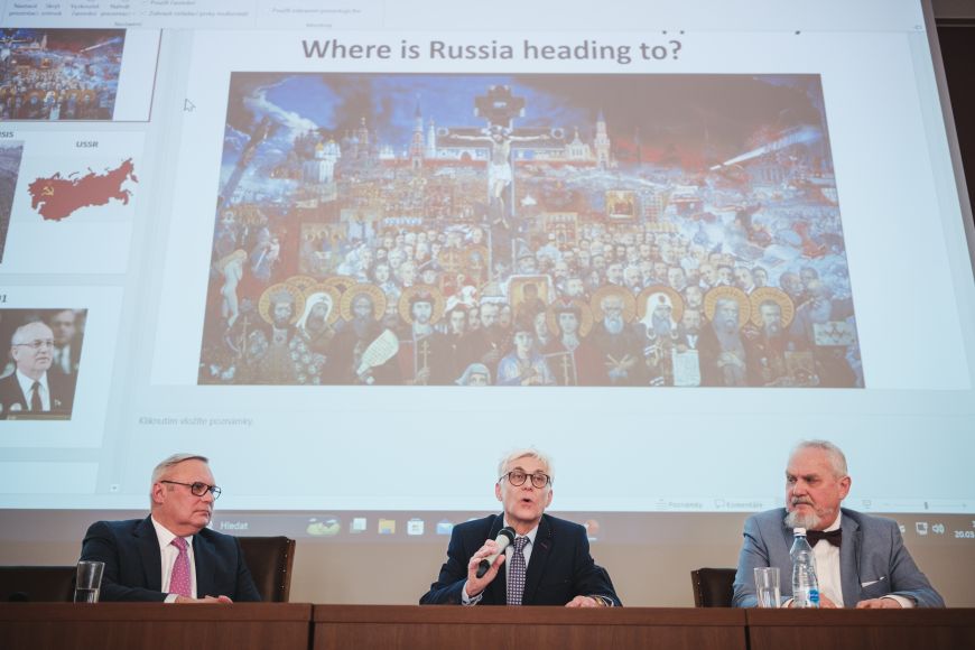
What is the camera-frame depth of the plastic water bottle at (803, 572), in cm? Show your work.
Opposite edges: (803, 527), (806, 607)
Physical size across the line of sight ≈ 21.2 cm
Apparent size = √((806 − 803)² + (607 − 527)²) = 80 px
Focal length ≈ 880 px
Distance = focal length × physical size / apparent size = 880 × 21.2 / 80 = 233.2 cm
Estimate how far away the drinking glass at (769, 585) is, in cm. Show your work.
Opposite edges: (766, 567), (768, 608)
Physical size across the line of sight ≈ 9.7 cm
Apparent size = √((768 − 766)² + (608 − 567)²) = 41 px
Distance = focal length × physical size / apparent size = 880 × 9.7 / 41 = 208.2 cm
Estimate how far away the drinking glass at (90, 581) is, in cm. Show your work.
Opposite edges: (90, 560), (86, 603)
Physical size across the line of sight ≈ 10.0 cm
Apparent size = √((90 − 86)² + (603 − 560)²) = 43 px
Distance = focal length × physical size / apparent size = 880 × 10.0 / 43 = 204.7 cm
